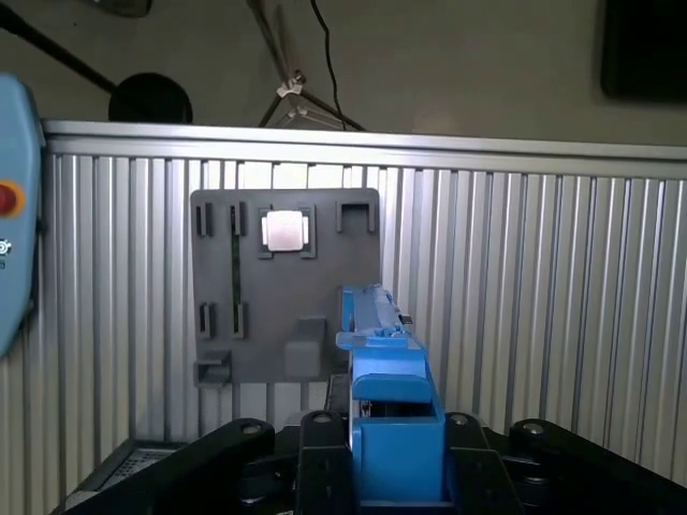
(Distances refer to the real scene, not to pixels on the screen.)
how far apart pixel (525,308) and pixel (429,19) 1087 millimeters
What depth would a depth sensor at the camera report for the disk @ (392,430)? 103 millimeters
Estimate the real-world distance between pixel (636,91) and the disk @ (392,430). 1491 millimeters
